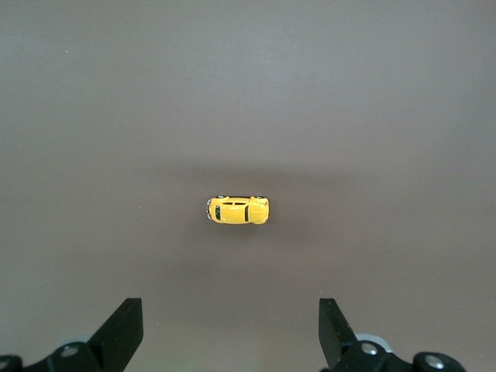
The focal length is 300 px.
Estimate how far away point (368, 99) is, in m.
0.488
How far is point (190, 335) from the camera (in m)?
0.626
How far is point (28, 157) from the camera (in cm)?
54.5
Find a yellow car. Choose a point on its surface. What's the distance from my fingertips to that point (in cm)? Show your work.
Where the fingertips would meet: pixel (231, 302), depth ~ 16.4 cm
Yellow car: pixel (225, 209), depth ~ 51.5 cm
Ahead = object depth - fingertip depth = 51.5 - 16.4 = 35.1 cm
Right of the fingertips ~ -3.3 cm
Down from the fingertips ~ -2.8 cm
Straight-line distance = sqrt(ahead**2 + right**2 + down**2) = sqrt(35.1**2 + (-3.3)**2 + (-2.8)**2) = 35.4 cm
